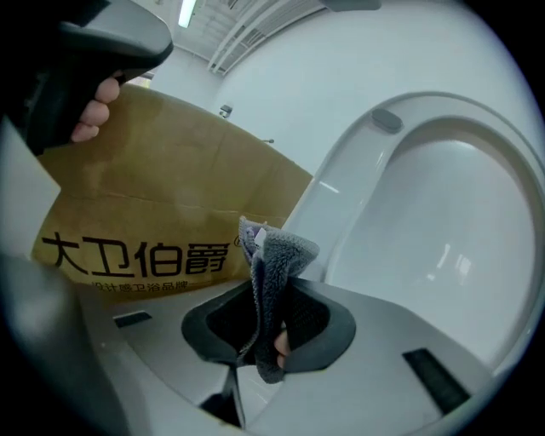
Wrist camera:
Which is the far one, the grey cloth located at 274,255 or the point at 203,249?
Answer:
The point at 203,249.
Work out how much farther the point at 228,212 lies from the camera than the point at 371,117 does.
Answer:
About 0.105 metres.
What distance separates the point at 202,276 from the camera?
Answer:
About 0.232 metres.
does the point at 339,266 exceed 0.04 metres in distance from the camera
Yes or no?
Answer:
Yes.
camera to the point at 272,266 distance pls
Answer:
About 0.087 metres.
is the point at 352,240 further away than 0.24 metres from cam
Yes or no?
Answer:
No.
